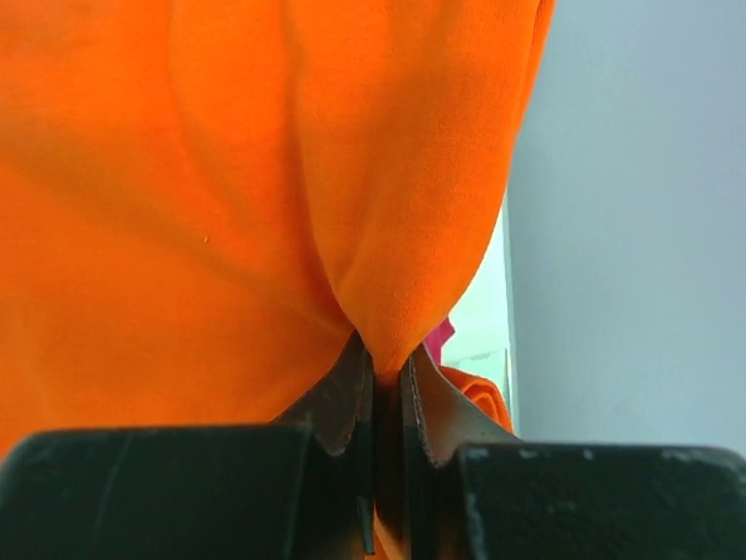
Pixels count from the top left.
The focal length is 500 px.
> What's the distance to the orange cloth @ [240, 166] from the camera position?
15.6 cm.
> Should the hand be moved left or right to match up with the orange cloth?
Left.
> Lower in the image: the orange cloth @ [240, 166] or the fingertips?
The fingertips.
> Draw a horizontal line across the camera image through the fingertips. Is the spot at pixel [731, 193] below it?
No.
